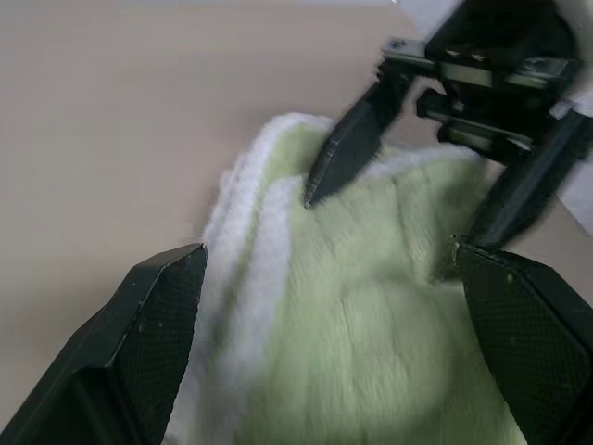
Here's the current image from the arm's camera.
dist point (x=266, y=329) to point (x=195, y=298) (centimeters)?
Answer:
2.2 cm
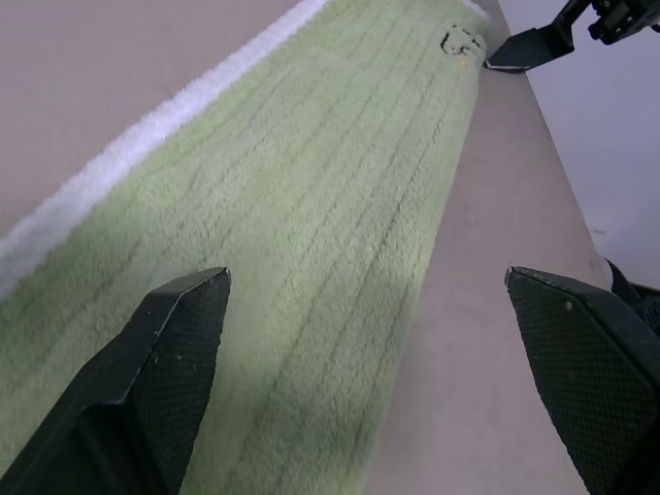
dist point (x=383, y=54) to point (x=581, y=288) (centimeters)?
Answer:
21.9 cm
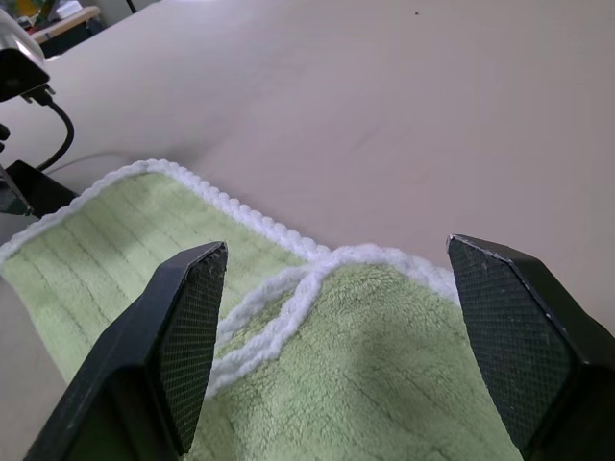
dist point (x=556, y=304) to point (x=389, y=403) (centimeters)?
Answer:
7.2 cm
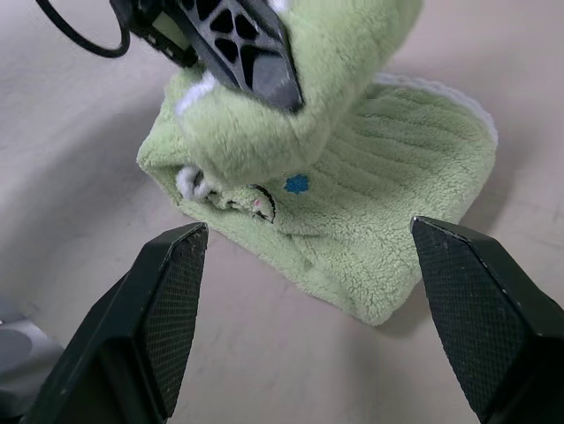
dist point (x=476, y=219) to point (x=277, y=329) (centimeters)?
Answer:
10.2 cm
